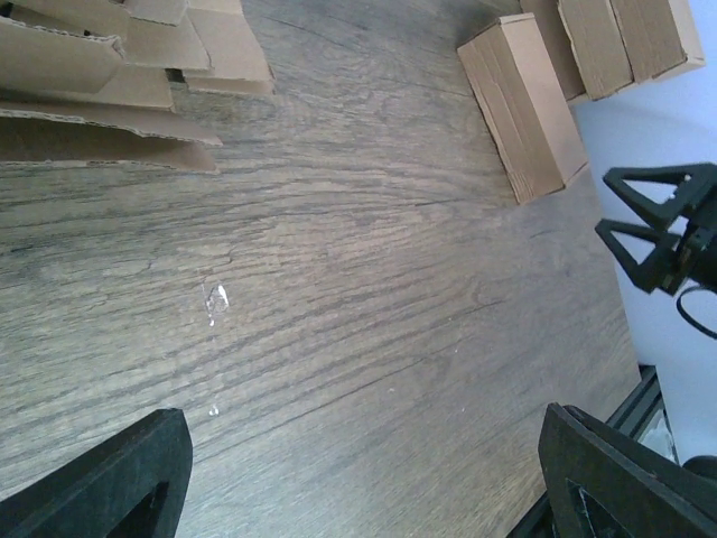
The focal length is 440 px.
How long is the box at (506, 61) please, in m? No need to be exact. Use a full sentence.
A ruler laid along the box at (506, 61) would read about 0.18 m.
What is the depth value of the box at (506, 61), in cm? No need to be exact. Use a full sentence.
The z-distance from the camera to the box at (506, 61) is 44 cm.
